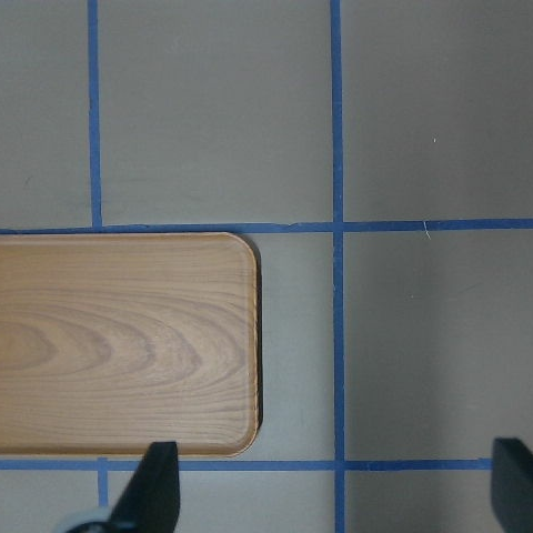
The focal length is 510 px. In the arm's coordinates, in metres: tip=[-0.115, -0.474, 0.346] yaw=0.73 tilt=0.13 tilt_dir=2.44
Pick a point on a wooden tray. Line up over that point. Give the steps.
Wooden tray: at (100, 343)
Going straight down, the gripper lands at: (314, 331)
Gap right in the image ≈ -0.217 m
Gap up in the image ≈ -0.008 m
Image right, in the arm's axes = (cos(yaw), sin(yaw)) = (cos(0.73), sin(0.73)) = (0.745, 0.667)
Image up, in the arm's axes = (-sin(yaw), cos(yaw)) = (-0.667, 0.745)
Move = gap right × image right + gap up × image up = -0.217 × (0.745, 0.667) + (-0.008) × (-0.667, 0.745) = (-0.156, -0.151) m
Target = tip + move = (-0.115, -0.474) + (-0.156, -0.151) = (-0.271, -0.625) m
Distance to move = √((-0.156)² + (-0.151)²) = 0.217 m
Lined up to begin with (within 0.02 m)? 0.217 ≥ 0.02, so no
